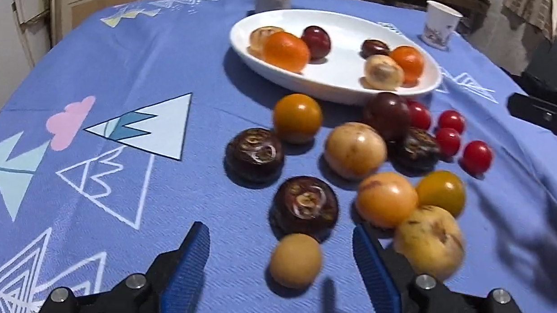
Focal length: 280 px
Which way should the camera turn, right or left, for the white oval plate seen at (436, 83) to still be visible after whatever is at the centre of the current view has left the frame? Answer: right
Should a rope on the white oval plate seen at (436, 83) be pulled leftwards to centre it in the frame? Answer: yes
